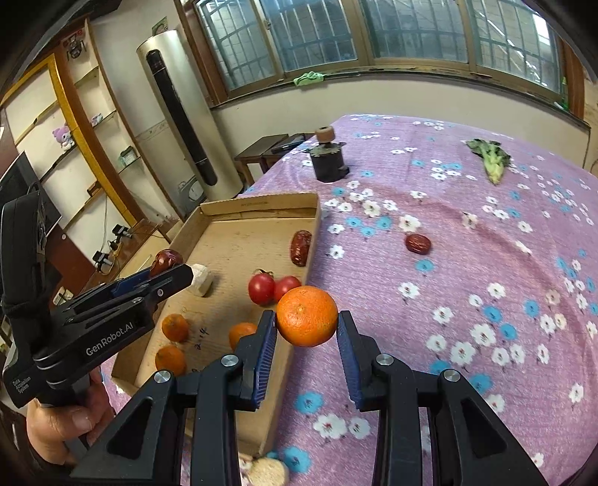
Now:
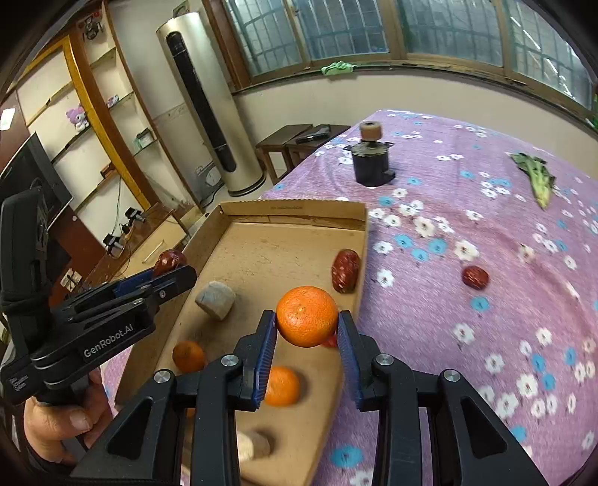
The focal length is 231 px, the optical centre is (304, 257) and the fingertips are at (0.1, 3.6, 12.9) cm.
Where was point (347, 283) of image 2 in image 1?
[302, 256]
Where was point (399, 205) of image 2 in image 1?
[350, 193]
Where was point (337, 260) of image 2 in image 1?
[294, 239]
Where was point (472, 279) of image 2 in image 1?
[413, 245]
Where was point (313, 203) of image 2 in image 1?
[275, 198]
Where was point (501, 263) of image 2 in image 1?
[446, 231]
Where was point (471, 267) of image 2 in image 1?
[412, 235]
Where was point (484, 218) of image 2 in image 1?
[428, 195]
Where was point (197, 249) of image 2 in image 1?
[182, 244]
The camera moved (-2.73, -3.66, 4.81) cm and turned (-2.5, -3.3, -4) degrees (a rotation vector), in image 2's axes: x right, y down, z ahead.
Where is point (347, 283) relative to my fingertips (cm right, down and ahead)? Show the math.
Same point in image 1: (302, 256)
Lens distortion: small
Without the rotation = (302, 256) rotated by (2.5, 3.3, 4) degrees = (316, 246)
Parallax in y = 246 − 283 = -37 px
Pixels from centre = 246 − 257 = -11 px
Depth = (focal length × move down − pixels from centre × move ahead) ÷ parallax = (231 × (-3.66) − (-11) × 4.81) ÷ (-37) = (-845.46 − (-52.91)) ÷ (-37) = -792.55 ÷ (-37) = 21.4 cm
Right of the camera = (x − centre x) × depth ÷ focal length = (347 − 304) × 21.4 ÷ 231 = 4.0 cm
Down from the camera = (y − centre y) × depth ÷ focal length = (283 − 257) × 21.4 ÷ 231 = 2.4 cm
From the fingertips = (right, down, depth) − fingertips = (4.0, 2.4, 21.4) − (0.1, 3.6, 12.9) = (3.9, -1.2, 8.5) cm
Between the fingers? no
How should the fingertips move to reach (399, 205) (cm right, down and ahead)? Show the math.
Same point in image 1: (350, 193)
Lens distortion: too large to triangulate
Estimated depth ≈ 26.6 cm
Right of the camera ≈ 11.9 cm
Down from the camera ≈ -6.5 cm
From the fingertips = (right, down, depth) − fingertips = (11.9, -6.5, 26.6) − (0.1, 3.6, 12.9) = (11.8, -10.1, 13.7) cm
Between the fingers? no
